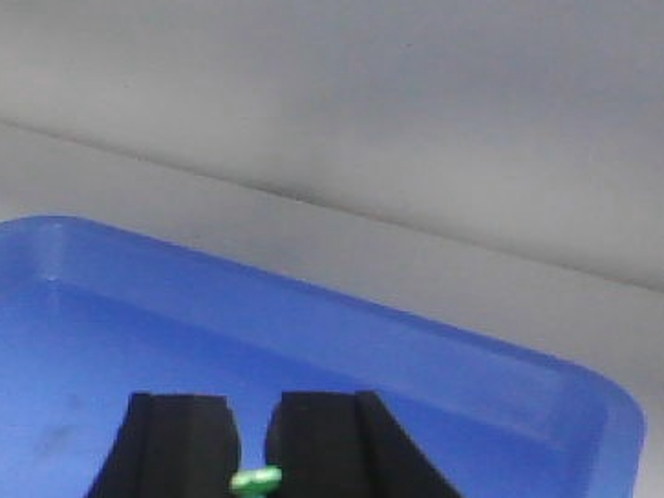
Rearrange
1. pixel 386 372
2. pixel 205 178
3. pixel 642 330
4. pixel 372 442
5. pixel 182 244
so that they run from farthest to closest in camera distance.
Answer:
pixel 205 178 > pixel 182 244 > pixel 642 330 > pixel 386 372 > pixel 372 442

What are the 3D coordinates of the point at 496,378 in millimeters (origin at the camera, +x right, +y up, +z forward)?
(70, -55, 400)

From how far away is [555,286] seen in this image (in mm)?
548

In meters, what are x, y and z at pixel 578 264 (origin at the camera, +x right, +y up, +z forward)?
(0.153, -0.009, 0.582)

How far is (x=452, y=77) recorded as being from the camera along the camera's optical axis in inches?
22.63

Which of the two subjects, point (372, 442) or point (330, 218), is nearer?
point (372, 442)

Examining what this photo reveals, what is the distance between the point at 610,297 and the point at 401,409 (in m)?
0.196

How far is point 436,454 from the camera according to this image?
0.374m

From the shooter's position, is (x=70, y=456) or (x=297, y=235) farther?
(x=297, y=235)

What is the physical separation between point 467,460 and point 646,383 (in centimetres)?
12.7

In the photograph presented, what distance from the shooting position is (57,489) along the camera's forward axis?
32.6 cm

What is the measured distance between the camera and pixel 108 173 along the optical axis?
0.650 metres

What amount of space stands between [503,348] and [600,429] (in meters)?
0.057

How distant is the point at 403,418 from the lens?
0.396m

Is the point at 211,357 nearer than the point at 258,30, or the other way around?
the point at 211,357

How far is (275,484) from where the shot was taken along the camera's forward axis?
0.093 metres

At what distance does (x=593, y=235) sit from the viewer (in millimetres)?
572

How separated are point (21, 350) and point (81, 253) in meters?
0.080

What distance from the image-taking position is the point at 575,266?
584mm

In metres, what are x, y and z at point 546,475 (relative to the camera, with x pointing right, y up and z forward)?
(0.084, -0.089, 0.370)

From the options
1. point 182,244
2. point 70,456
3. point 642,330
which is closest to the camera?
point 70,456

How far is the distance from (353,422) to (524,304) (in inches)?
16.75
